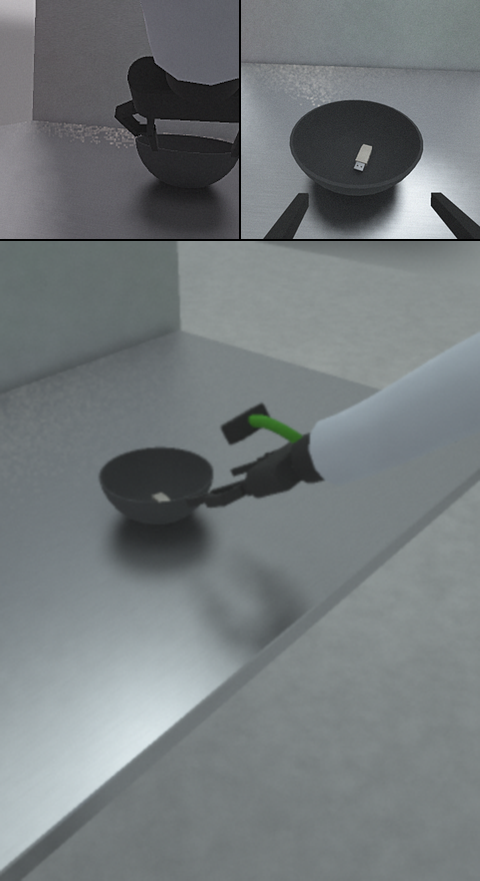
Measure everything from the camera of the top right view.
Should the hand be moved left or right to match up with the bowl at (342, 140)?
Answer: Left
How much do I need to move up or down, in my own frame, to center the gripper on the bowl at (342, 140)?
Answer: Up: 14 millimetres
How far must the end effector move forward until its tips are level with the bowl at (342, 140)?
Answer: Approximately 134 millimetres
how far away is the plug at (362, 158) from the camera in this shot
Answer: Approximately 197 millimetres
